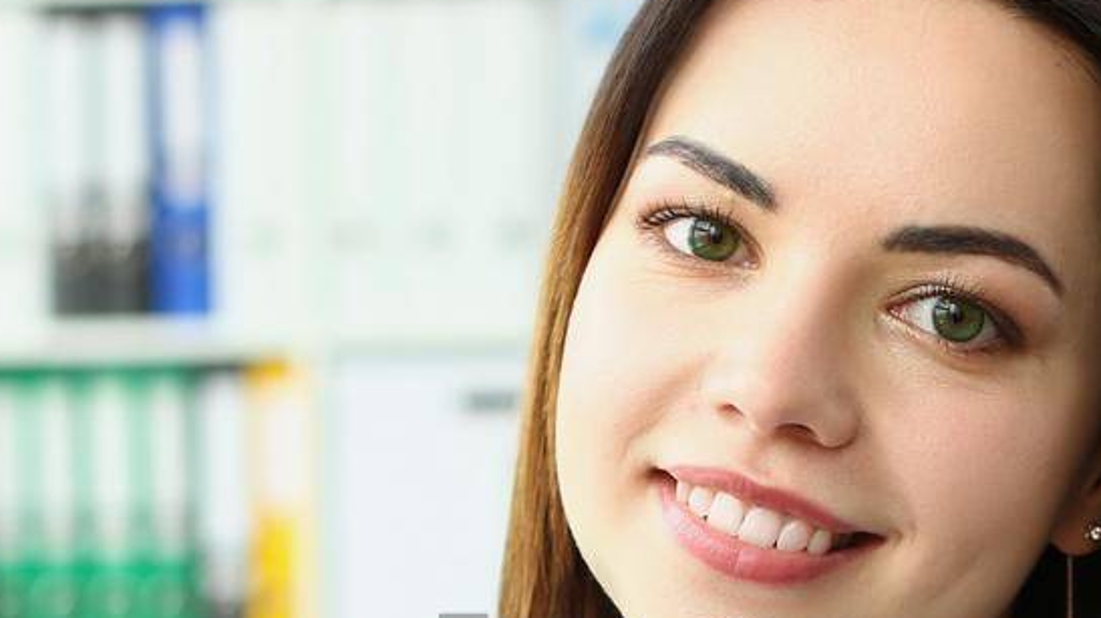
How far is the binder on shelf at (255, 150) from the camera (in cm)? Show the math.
Edge pixels: (265, 3), (263, 337)
Real size ≈ 37.9 cm
Apparent size = √((265 - 263)² + (337 - 3)²) = 334 px
Focal length ≈ 3050 px
Depth = focal length · real size / apparent size = 3050 · 37.9 / 334 = 346.1 cm
